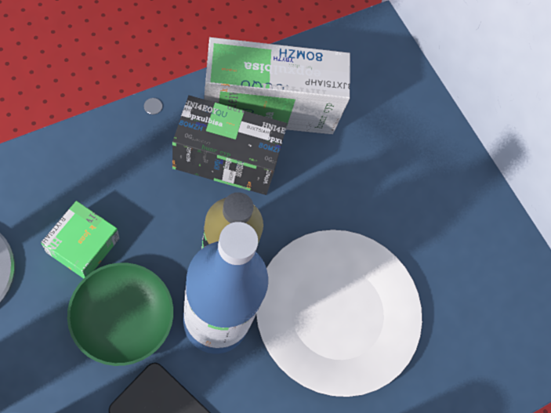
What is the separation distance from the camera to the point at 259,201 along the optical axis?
88.8cm

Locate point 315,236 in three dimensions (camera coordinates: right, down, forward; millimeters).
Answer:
(49, 36, 865)

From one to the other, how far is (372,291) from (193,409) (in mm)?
254

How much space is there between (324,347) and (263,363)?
0.243ft

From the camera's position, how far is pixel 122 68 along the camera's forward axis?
5.953 ft

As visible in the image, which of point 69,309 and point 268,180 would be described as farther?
point 268,180

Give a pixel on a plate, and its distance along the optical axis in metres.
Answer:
[339,313], 0.846 metres

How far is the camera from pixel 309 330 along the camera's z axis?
834 mm

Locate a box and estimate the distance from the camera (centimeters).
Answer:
[227, 145], 82.5 centimeters

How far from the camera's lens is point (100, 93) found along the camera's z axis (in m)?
1.780

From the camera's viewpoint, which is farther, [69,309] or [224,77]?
[224,77]

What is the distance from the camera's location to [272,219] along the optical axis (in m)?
0.882

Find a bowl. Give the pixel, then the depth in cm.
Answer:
(120,314), 81.0 cm

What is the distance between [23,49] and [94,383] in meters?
1.256

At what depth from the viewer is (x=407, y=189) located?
3.028ft

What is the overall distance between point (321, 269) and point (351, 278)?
38 millimetres

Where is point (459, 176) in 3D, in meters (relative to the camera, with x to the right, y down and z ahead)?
(0.243, -0.039, 0.940)

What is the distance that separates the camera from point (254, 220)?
2.387 ft

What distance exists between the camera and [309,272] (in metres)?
0.859
